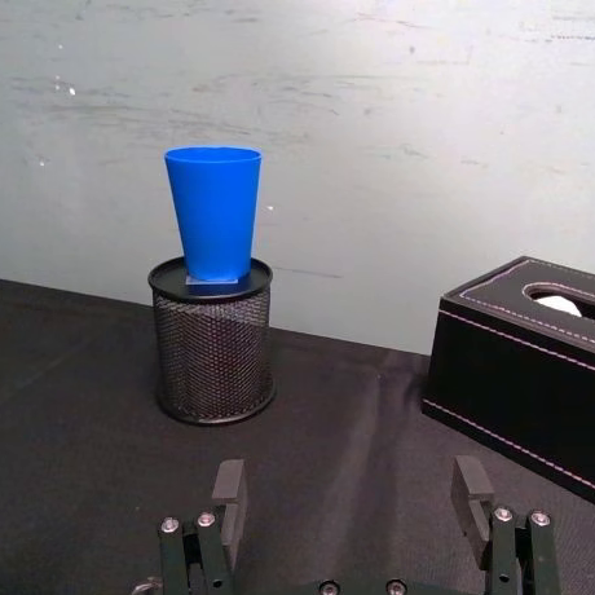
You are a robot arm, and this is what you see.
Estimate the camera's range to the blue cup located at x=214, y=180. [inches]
12.2 inches.
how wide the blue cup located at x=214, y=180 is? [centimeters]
5.0 centimeters.
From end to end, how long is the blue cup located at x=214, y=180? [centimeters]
9.4 centimeters.
